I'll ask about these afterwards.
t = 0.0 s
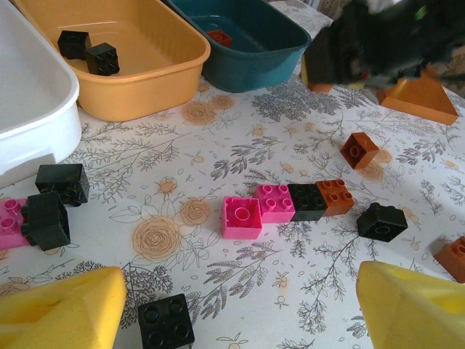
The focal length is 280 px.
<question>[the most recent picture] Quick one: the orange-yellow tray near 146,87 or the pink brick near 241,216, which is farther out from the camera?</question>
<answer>The orange-yellow tray.</answer>
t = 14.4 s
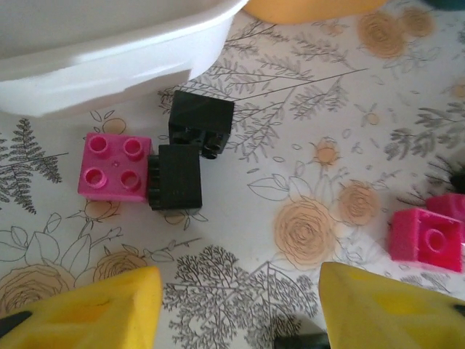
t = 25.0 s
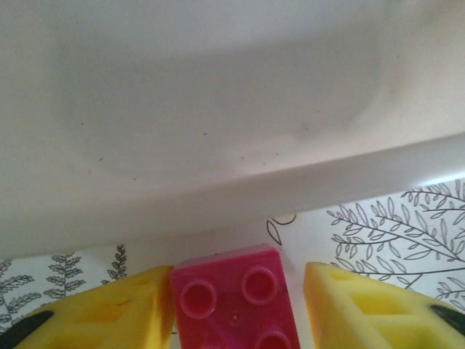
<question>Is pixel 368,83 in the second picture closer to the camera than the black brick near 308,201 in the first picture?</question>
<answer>Yes.</answer>
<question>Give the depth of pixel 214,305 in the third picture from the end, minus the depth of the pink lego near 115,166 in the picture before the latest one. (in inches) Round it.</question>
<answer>3 inches.</answer>
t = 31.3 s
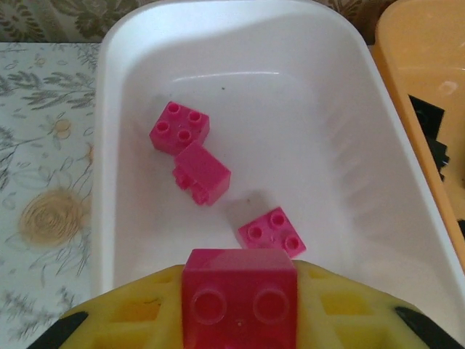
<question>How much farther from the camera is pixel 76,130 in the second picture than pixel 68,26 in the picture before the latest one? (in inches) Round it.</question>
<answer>2 inches.</answer>
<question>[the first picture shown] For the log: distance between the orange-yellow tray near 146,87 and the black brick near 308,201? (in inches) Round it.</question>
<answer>8 inches.</answer>
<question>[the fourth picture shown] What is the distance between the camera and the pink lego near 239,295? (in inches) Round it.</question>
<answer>3 inches.</answer>
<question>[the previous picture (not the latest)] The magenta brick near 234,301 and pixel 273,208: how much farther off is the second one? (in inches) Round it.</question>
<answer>1 inch.</answer>
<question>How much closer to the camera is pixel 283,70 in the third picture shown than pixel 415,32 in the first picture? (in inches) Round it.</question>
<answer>4 inches.</answer>
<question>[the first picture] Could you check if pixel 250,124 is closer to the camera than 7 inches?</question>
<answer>No.</answer>
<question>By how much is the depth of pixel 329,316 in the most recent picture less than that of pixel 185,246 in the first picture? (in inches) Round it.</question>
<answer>7 inches.</answer>
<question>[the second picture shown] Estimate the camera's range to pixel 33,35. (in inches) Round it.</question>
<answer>6 inches.</answer>
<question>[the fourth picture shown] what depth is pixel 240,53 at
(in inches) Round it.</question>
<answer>9 inches.</answer>
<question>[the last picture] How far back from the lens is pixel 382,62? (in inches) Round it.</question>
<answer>7 inches.</answer>
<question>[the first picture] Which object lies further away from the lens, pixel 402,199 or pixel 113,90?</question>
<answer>Pixel 402,199.</answer>
